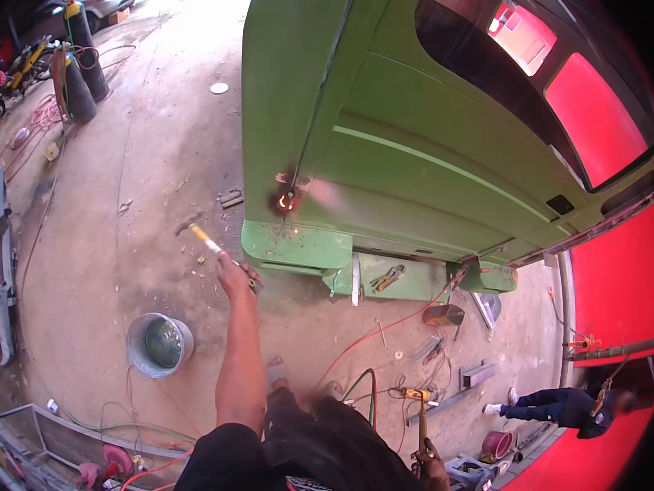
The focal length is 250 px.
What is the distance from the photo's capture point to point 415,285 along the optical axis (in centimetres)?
120.2

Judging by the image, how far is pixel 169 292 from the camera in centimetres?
121.6

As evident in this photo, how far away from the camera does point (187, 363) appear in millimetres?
1098

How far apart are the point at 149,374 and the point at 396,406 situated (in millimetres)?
1475

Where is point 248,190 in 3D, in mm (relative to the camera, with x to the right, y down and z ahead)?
(-211, -151, 642)

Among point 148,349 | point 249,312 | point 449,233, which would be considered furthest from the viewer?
point 148,349

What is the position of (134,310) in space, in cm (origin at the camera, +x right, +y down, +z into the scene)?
(-113.0, 37.7, 111.8)

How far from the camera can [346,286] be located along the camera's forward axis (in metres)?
1.128

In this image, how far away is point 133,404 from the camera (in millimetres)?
907

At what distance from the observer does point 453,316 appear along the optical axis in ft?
4.598

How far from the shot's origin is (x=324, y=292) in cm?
149.8

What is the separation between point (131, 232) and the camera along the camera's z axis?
4.042 ft

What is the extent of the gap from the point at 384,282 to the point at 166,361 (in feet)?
3.976

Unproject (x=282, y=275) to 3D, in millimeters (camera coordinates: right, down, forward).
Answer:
(-256, 173, 1434)

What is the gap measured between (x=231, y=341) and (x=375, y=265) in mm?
869

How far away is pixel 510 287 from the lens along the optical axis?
1.079 m

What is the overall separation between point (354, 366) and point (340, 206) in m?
1.066

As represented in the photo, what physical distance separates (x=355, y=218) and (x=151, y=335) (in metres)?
1.177

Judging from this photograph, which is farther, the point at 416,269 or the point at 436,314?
the point at 436,314

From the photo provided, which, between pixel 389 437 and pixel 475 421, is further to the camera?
pixel 475 421

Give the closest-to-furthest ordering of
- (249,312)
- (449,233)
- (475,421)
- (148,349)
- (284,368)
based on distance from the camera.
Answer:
(249,312) < (449,233) < (148,349) < (284,368) < (475,421)

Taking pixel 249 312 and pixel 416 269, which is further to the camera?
pixel 416 269

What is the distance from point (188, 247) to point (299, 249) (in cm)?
88.0
